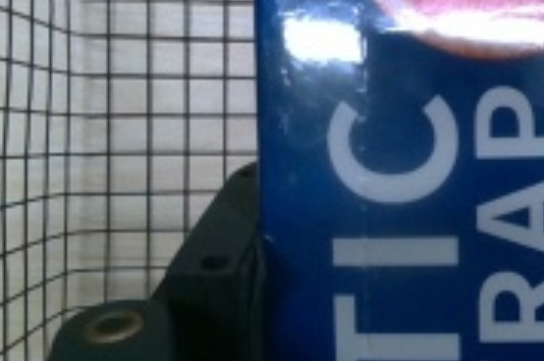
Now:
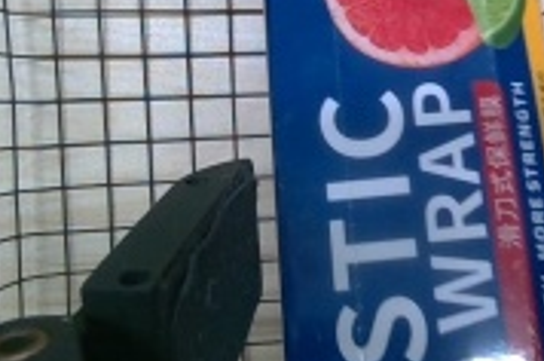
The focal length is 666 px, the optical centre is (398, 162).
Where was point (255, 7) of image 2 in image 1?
hidden
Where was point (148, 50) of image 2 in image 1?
[190, 34]
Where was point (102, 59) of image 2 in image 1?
[149, 40]
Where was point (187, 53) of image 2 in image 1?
[225, 38]
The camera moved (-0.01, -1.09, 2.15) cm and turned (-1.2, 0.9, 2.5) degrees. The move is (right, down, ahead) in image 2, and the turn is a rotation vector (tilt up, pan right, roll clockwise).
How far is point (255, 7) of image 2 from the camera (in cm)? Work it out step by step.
In image 1: hidden, so can't triangulate
Depth ≈ 20.4 cm
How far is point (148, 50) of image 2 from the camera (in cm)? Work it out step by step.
In image 1: (190, 34)
Lens distortion: small
With the camera's turn undone = (190, 34) rotated by (1.2, -0.9, -2.5) degrees = (172, 28)
Parallax in x = 172 - 148 = 24 px
Pixels from centre = 172 - 398 = -226 px
Depth = (focal length · move right - pixels from centre · move ahead) / parallax = (666 · (-0.01) - (-226) · 2.15) / 24 = (-6.66 - (-485.9)) / 24 = 479.24 / 24 = 20.0 cm
